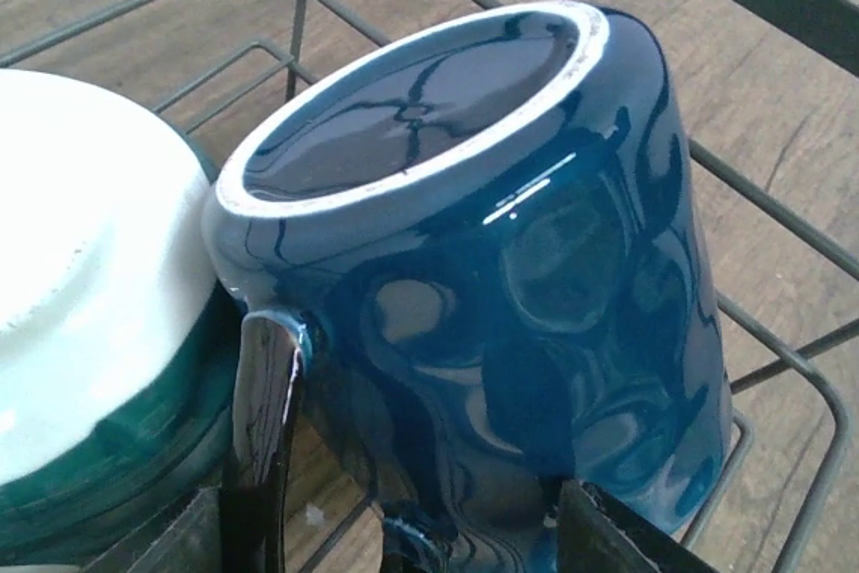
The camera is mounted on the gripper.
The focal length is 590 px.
relative to the rack at (834, 38), is the mug at (455, 242) left or right in the picture?
[1] left
[2] right
1
In the image, is the rack at (834, 38) down or up with respect to the mug at (455, 242)?
[1] down
[2] up
2
If the rack at (834, 38) stays put, does the mug at (455, 242) need a nudge closer to the camera or farther from the camera to meet it?
[1] closer
[2] farther
2
